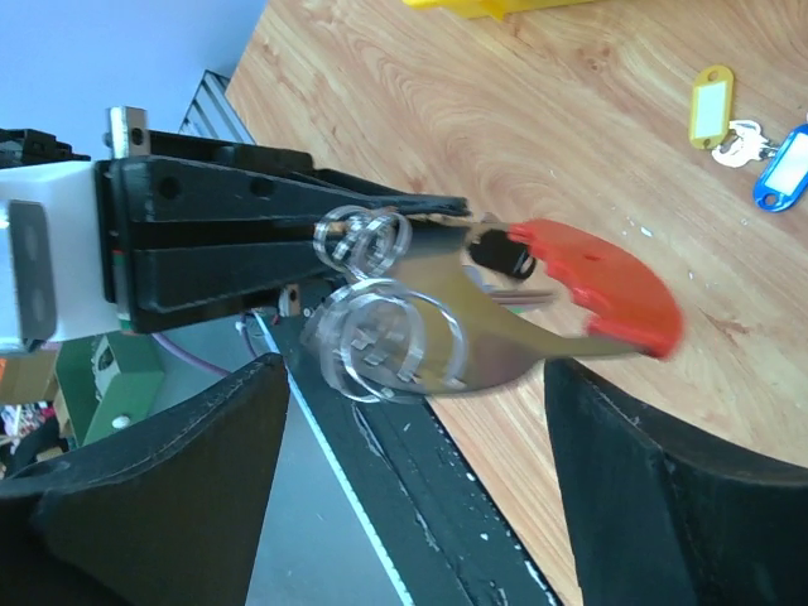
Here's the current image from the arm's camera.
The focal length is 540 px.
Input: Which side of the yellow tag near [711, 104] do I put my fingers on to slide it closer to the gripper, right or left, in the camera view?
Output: Right
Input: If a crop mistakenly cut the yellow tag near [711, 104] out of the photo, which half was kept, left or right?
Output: Left
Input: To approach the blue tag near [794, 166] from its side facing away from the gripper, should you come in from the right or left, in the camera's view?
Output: Right
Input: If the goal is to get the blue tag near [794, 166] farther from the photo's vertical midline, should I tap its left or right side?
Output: Left
